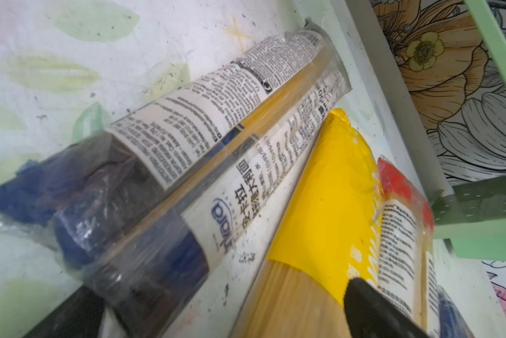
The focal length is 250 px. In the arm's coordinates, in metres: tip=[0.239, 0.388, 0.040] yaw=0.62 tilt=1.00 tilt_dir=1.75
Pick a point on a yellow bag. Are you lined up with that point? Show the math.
Yellow bag: at (326, 208)
Where the gripper would land if lowered straight down: (209, 290)
Gap right in the picture ≈ 0.085 m
Gap up in the picture ≈ 0.039 m
Picture right, in the arm's axes = (cos(yaw), sin(yaw)) = (cos(0.62), sin(0.62)) = (0.814, 0.581)
Picture up, in the arm's axes = (-sin(yaw), cos(yaw)) = (-0.581, 0.814)
Move = gap right · picture right + gap up · picture up = 0.085 · (0.814, 0.581) + 0.039 · (-0.581, 0.814) = (0.047, 0.081) m
Target = tip + move = (0.239, 0.388) + (0.047, 0.081) = (0.286, 0.469) m
Length of the move = √(0.047² + 0.081²) = 0.094 m
Lined up (within 0.02 m)? 0.094 ≥ 0.02, so no
